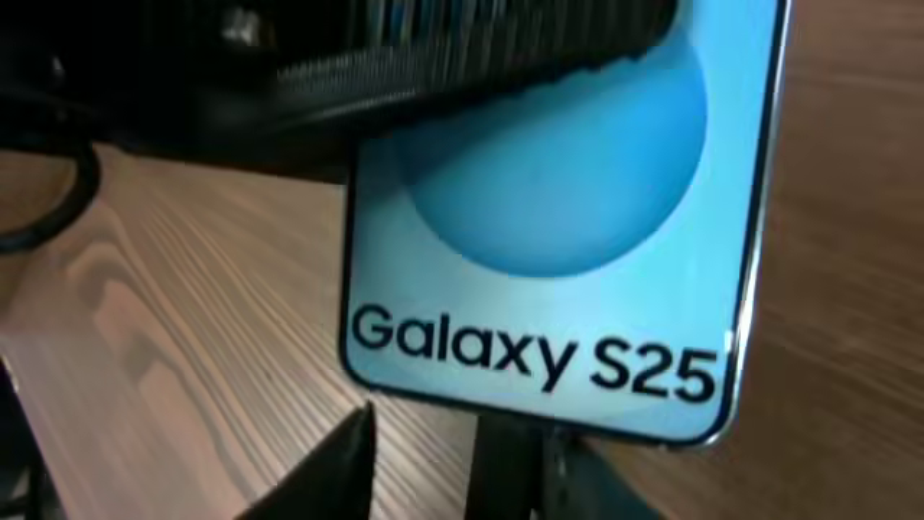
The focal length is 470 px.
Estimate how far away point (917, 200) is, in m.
0.168
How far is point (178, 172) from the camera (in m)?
0.421
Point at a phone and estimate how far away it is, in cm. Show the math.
Pixel: (556, 208)
Endpoints: (351, 177), (760, 227)
Size in the image = sqrt((760 - 351)**2 + (227 - 177)**2) = 412 px
Real size ~ 6.9 cm
Depth = focal length * real size / size in the image = 470 * 6.9 / 412 = 7.9 cm
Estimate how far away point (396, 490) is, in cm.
24.8
